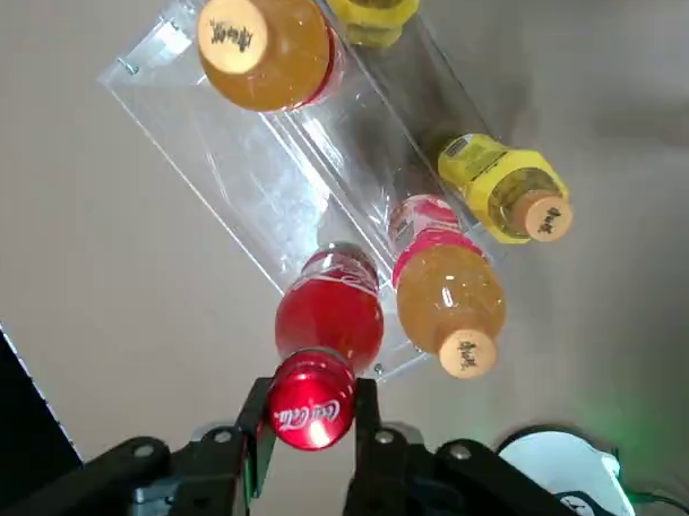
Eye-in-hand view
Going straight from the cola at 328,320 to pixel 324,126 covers 13.1 in.
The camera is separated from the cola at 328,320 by 6.9 in.
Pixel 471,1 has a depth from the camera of 16.4 in.
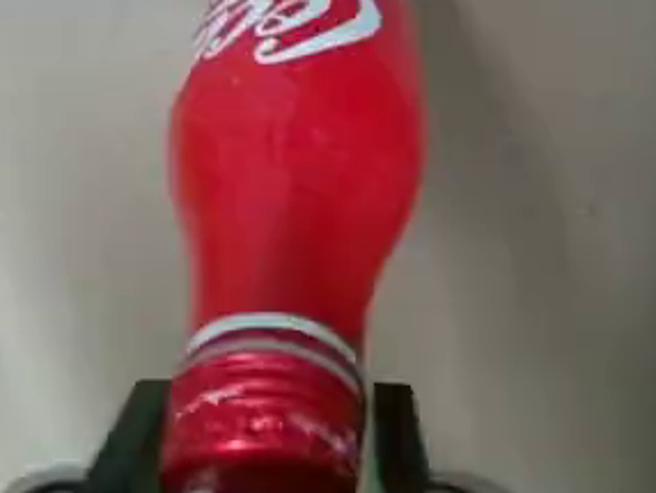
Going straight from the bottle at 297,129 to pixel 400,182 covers 0.9 in.
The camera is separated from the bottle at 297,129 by 5.9 in.
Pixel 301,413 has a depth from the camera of 4.7 in.
